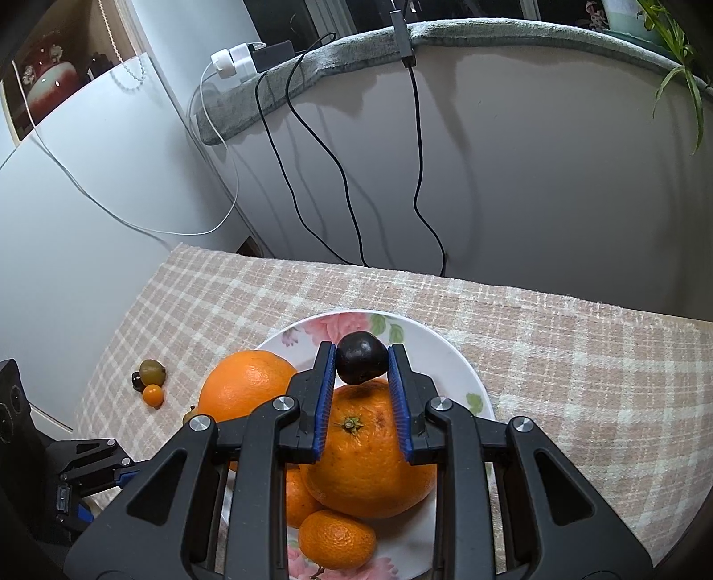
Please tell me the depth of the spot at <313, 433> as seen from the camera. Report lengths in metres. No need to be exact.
Maybe 0.07 m.
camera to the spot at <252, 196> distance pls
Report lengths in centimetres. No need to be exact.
About 53 cm.
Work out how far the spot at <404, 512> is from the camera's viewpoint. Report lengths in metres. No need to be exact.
That's 0.11 m.
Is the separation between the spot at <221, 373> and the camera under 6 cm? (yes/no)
No.
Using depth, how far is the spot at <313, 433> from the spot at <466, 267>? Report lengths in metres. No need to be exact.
Around 0.42 m.
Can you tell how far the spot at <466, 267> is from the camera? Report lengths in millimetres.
I'd say 438 mm.
